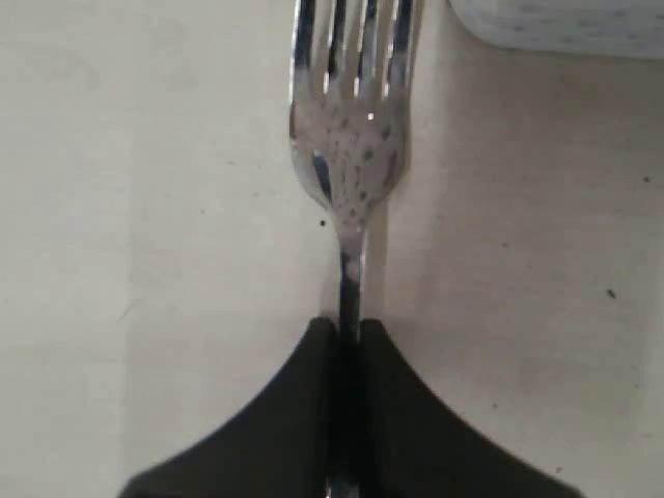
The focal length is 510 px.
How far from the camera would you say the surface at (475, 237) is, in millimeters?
approximately 122 millimeters
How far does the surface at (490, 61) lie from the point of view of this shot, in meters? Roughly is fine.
approximately 0.12 meters
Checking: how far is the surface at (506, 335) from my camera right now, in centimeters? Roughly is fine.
approximately 12 centimeters
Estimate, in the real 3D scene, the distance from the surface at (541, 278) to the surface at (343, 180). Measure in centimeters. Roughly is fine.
approximately 5 centimeters
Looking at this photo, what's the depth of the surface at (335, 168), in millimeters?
approximately 118 millimeters
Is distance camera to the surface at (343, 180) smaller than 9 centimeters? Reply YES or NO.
NO
